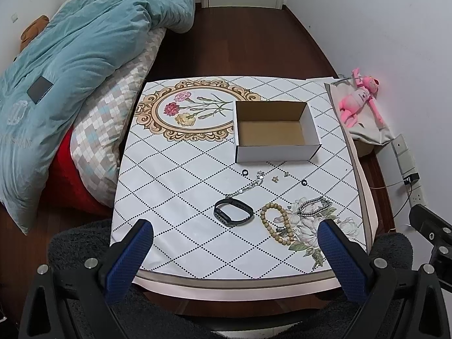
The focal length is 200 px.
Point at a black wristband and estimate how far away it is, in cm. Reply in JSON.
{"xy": [220, 214], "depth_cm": 37.9}
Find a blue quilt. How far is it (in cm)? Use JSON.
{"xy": [98, 32], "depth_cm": 43.4}
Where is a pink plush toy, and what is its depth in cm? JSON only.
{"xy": [353, 102], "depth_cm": 83.4}
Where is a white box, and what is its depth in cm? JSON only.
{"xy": [271, 130], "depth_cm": 48.3}
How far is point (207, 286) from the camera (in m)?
0.323
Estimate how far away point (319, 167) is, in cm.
44.7
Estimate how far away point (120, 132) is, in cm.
49.3
